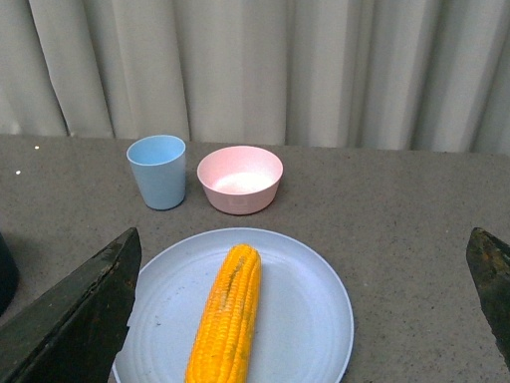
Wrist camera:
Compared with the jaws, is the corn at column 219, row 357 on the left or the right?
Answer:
Left.
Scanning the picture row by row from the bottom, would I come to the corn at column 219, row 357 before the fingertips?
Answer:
Yes.
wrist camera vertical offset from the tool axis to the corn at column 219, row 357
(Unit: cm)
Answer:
The corn at column 219, row 357 is 23.0 cm down.
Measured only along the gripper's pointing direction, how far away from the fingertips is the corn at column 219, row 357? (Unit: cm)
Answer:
Approx. 11.2 cm.
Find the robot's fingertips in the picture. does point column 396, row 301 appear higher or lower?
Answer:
In the picture, point column 396, row 301 appears lower than the robot's fingertips.
